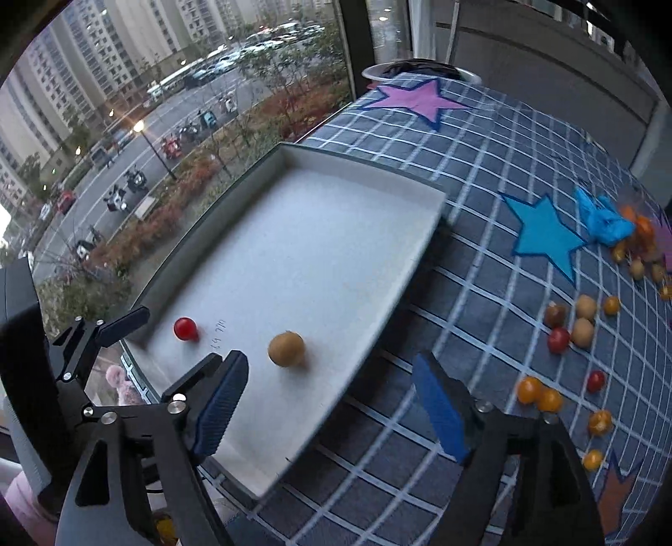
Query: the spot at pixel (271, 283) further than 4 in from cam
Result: yes
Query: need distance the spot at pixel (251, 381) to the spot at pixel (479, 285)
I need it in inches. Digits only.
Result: 8.0
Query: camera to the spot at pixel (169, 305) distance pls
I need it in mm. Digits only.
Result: 235
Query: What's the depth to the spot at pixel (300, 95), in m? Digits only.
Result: 1.959
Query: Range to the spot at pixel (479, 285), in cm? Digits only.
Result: 19.5
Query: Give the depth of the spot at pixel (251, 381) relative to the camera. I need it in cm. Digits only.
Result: 18.8
